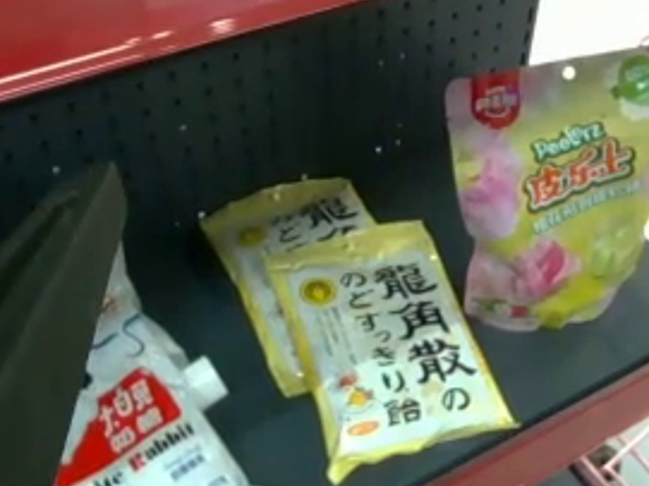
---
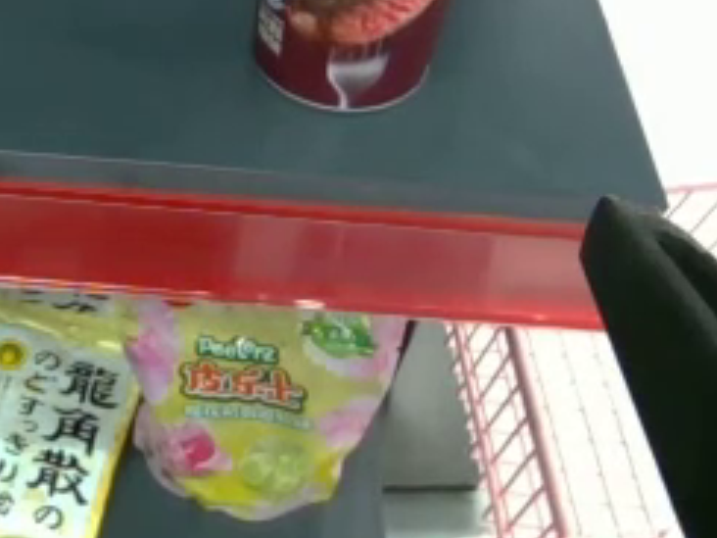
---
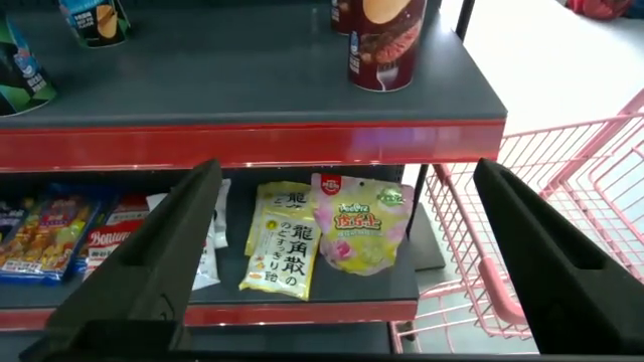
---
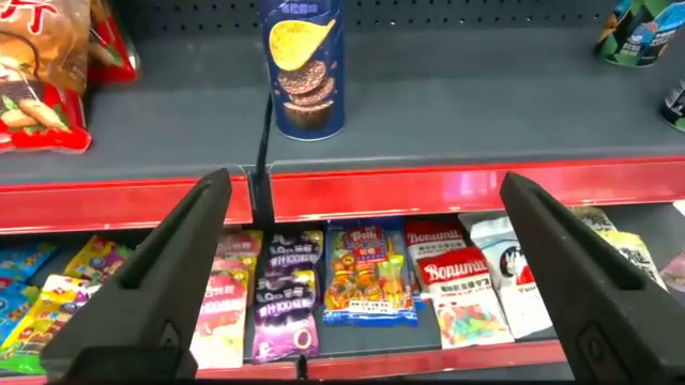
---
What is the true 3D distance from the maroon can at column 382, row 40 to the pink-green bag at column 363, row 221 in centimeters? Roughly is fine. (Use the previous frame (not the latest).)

34

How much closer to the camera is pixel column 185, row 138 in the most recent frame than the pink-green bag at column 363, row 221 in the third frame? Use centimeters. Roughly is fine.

25

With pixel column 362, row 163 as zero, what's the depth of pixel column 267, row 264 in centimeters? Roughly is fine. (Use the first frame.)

-10

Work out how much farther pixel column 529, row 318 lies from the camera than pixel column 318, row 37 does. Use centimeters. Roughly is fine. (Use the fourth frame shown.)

37

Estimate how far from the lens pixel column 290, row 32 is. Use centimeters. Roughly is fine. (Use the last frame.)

24

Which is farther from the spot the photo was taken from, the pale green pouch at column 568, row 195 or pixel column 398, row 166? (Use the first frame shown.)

pixel column 398, row 166

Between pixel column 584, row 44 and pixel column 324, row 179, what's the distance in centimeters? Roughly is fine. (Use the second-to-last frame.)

299

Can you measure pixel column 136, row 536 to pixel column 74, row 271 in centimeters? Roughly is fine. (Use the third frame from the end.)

39

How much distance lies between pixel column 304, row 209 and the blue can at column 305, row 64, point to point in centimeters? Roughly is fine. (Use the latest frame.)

11

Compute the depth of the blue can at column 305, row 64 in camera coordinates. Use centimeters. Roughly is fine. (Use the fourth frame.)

26

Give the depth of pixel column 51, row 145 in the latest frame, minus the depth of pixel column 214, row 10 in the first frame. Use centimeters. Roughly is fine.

11

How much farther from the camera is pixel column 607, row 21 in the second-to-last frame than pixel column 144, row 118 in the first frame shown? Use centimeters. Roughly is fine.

211

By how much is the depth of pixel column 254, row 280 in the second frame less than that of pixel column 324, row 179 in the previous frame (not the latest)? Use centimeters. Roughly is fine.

23

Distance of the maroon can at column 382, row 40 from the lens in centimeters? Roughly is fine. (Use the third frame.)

28

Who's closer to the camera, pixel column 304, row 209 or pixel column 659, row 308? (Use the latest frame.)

pixel column 659, row 308

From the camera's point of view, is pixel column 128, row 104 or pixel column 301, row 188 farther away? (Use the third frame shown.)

pixel column 301, row 188

